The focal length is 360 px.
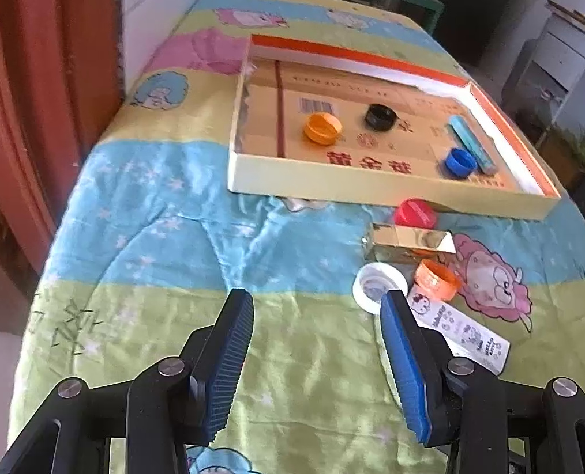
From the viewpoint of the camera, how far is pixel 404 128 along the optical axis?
1.086 feet

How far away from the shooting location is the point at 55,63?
0.188m

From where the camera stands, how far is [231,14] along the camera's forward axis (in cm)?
49.4

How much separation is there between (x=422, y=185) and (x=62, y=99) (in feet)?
0.904

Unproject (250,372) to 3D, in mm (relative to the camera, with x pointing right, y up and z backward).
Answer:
(-21, -68, -167)

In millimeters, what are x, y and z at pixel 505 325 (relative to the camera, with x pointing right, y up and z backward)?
(144, -64, -208)

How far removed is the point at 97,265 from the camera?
18.6 centimetres

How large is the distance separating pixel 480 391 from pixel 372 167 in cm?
23.8

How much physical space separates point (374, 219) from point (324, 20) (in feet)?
1.566

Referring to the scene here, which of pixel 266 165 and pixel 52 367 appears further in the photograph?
pixel 266 165

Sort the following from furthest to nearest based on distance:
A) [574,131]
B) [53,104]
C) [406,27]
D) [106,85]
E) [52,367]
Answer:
1. [574,131]
2. [406,27]
3. [106,85]
4. [53,104]
5. [52,367]

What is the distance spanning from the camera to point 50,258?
0.602 ft

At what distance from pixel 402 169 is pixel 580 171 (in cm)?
130.3

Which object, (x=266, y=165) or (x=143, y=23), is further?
(x=143, y=23)

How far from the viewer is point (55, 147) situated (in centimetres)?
24.2

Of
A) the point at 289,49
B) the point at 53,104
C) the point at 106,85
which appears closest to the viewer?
the point at 53,104

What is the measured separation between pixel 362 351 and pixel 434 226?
0.121m

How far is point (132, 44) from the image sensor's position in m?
0.290

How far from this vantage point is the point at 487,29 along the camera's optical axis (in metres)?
1.893

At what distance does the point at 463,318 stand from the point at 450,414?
0.146 m

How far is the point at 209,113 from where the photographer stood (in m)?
0.293

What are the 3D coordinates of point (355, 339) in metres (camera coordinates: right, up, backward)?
(0.034, -0.057, -0.190)
